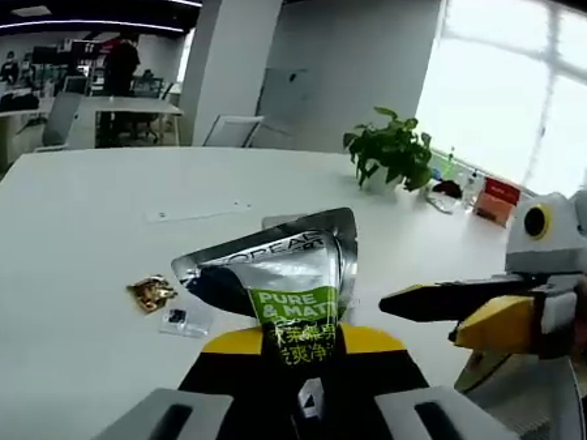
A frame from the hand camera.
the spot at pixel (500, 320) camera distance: 0.09 m
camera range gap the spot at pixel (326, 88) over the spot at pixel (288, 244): 2.88 m
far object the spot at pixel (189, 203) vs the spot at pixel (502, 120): The spot at pixel (502, 120)
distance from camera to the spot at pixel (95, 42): 3.12 m
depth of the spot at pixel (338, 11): 2.71 m
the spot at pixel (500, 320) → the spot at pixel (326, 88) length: 3.35 m
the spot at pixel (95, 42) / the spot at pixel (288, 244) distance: 5.50 m
